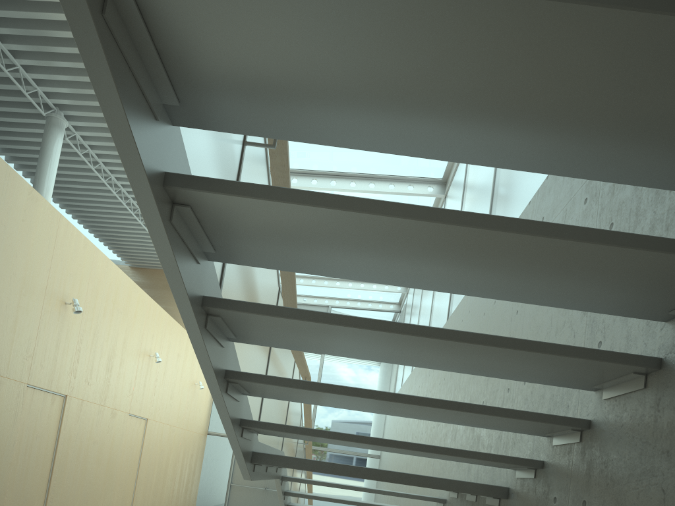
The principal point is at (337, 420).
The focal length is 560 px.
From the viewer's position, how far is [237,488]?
15.1m

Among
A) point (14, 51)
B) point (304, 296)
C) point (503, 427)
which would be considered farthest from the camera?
point (304, 296)

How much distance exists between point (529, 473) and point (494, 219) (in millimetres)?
1845

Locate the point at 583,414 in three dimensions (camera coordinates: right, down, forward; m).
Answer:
(1.04, -0.03, 2.37)

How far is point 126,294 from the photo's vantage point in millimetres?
8793

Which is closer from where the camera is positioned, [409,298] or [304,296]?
[409,298]

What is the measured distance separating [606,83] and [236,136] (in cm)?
140

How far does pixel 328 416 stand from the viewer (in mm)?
15186

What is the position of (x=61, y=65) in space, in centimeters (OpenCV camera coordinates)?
(-286, -368, 580)

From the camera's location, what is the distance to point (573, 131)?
3.93 ft

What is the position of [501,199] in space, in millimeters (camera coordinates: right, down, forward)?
(1376, -1859, 4704)

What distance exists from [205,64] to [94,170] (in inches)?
302

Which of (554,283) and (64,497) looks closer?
(554,283)

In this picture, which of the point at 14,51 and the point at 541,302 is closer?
the point at 541,302

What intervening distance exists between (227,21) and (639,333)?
1.65 metres

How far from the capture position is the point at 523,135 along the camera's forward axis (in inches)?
48.6

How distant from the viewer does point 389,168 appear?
8378mm

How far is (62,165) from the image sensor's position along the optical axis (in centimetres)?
794

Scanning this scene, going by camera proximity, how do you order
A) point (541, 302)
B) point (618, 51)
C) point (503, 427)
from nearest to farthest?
point (618, 51) < point (541, 302) < point (503, 427)

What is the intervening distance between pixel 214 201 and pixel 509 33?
76cm

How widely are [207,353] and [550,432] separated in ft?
5.14

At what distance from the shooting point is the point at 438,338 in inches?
72.1

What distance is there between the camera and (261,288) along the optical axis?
2968 millimetres
